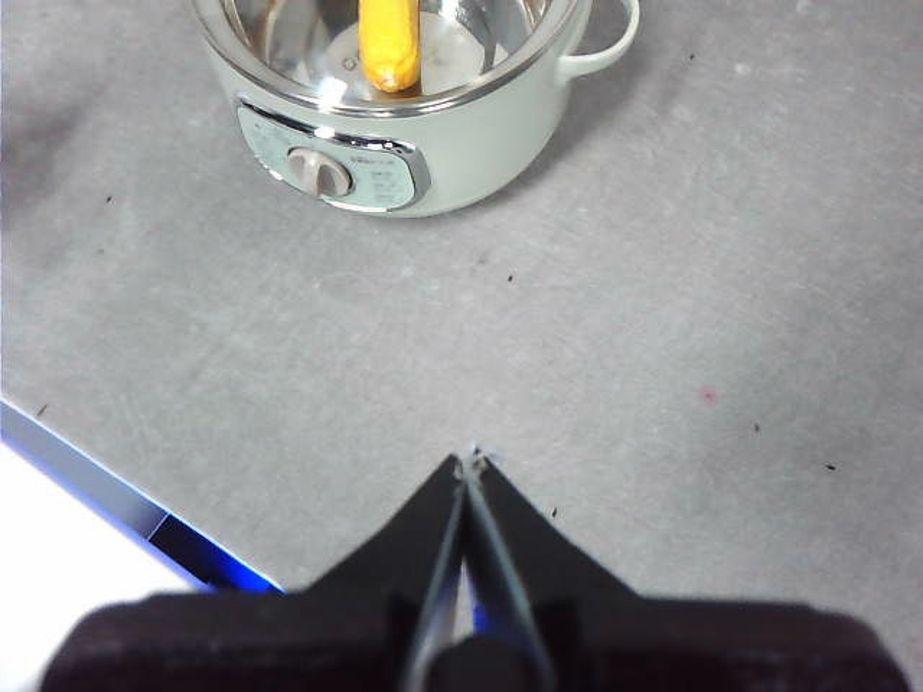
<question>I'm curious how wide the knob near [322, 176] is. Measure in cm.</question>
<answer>Close to 3.8 cm.</answer>
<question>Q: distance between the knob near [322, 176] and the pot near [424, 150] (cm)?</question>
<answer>Roughly 6.5 cm in a straight line.</answer>
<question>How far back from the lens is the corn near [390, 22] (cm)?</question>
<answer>I'd estimate 41.9 cm.</answer>
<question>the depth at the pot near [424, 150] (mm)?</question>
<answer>Close to 369 mm.</answer>
